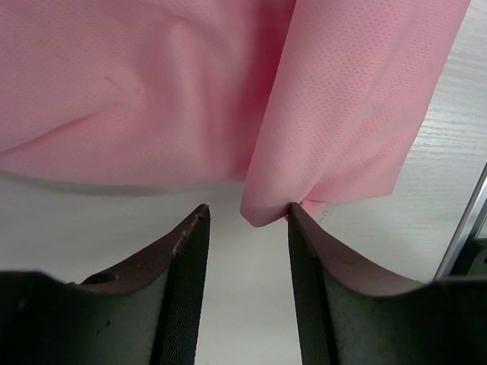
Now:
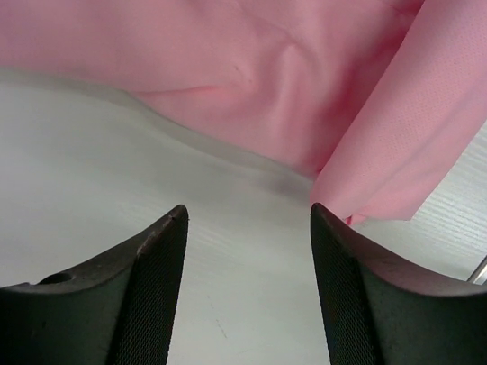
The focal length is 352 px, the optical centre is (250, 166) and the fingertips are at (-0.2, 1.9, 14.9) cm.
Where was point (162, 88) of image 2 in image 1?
[4, 146]
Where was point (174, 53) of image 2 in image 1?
[7, 87]
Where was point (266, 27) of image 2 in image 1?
[129, 8]
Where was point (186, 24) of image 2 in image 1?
[7, 37]
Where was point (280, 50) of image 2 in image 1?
[163, 34]
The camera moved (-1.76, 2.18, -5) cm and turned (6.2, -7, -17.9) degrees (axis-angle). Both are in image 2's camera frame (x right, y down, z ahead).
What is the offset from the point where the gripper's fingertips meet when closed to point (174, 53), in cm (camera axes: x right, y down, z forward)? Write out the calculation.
In image 1: (7, 87)
Lens distortion: small
Corrected for the turn = (7, 87) rotated by (-6.2, 7, 17.9) degrees = (97, 72)
Shift in x = 97 − 174 = -77 px
Pixels from centre = 97 − 250 = -153 px
Depth = (focal length × move right − pixels from centre × move ahead) ÷ shift = (352 × (-1.76) − (-153) × (-5)) ÷ (-77) = (-619.52 − 765) ÷ (-77) = -1384.52 ÷ (-77) = 18.0 cm
Right of the camera = (x − centre x) × depth ÷ focal length = (174 − 250) × 18.0 ÷ 352 = -3.9 cm
Down from the camera = (y − centre y) × depth ÷ focal length = (53 − 166) × 18.0 ÷ 352 = -5.8 cm
Offset = (right, down, depth) − fingertips = (-3.9, -5.8, 18.0) − (-0.2, 1.9, 14.9) = (-3.7, -7.7, 3.1) cm
Between the fingers? no
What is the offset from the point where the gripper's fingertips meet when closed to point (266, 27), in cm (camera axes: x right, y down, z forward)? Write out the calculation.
In image 1: (129, 8)
Lens distortion: small
Corrected for the turn = (129, 8) rotated by (-6.2, 7, 17.9) degrees = (223, 34)
Shift in x = 223 − 266 = -43 px
Pixels from centre = 223 − 250 = -27 px
Depth = (focal length × move right − pixels from centre × move ahead) ÷ shift = (352 × (-1.76) − (-27) × (-5)) ÷ (-43) = (-619.52 − 135) ÷ (-43) = -754.52 ÷ (-43) = 17.5 cm
Right of the camera = (x − centre x) × depth ÷ focal length = (266 − 250) × 17.5 ÷ 352 = 0.8 cm
Down from the camera = (y − centre y) × depth ÷ focal length = (27 − 166) × 17.5 ÷ 352 = -6.9 cm
Offset = (right, down, depth) − fingertips = (0.8, -6.9, 17.5) − (-0.2, 1.9, 14.9) = (1.0, -8.8, 2.6) cm
Between the fingers? no
